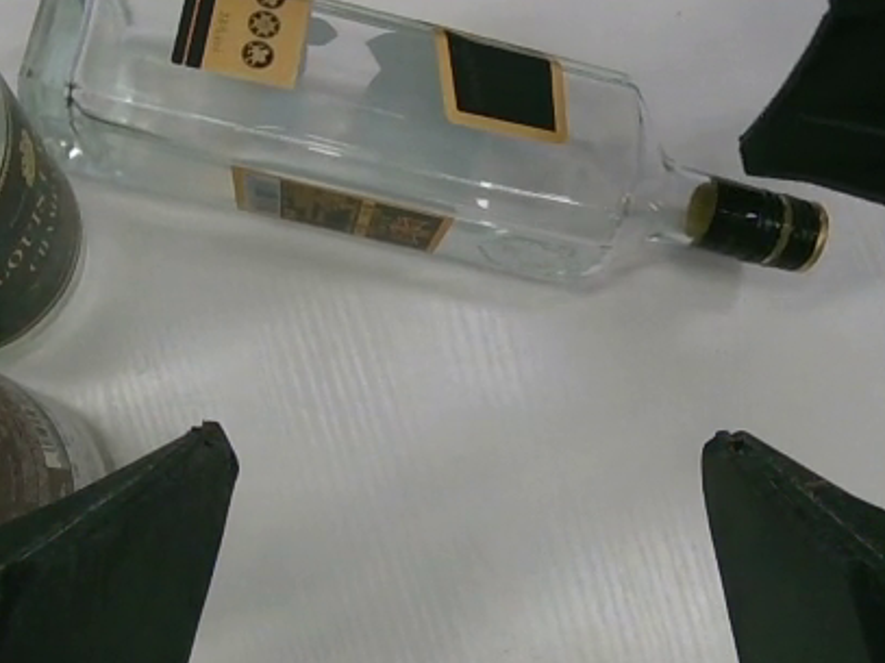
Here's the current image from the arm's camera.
### Nudging the dark cap near (768, 229) sideways with fingers on its left side in the camera's view: toward the gripper or away from the gripper?
Away from the gripper

### In a horizontally flipped copy of this photo, which side would the dark cap near (768, 229) be on compared with the wine bottle near (179, 81), right or left?
Left

### After mirroring the image left-to-right, on which side of the gripper, right or left, would the wine bottle near (179, 81) sit?
Right

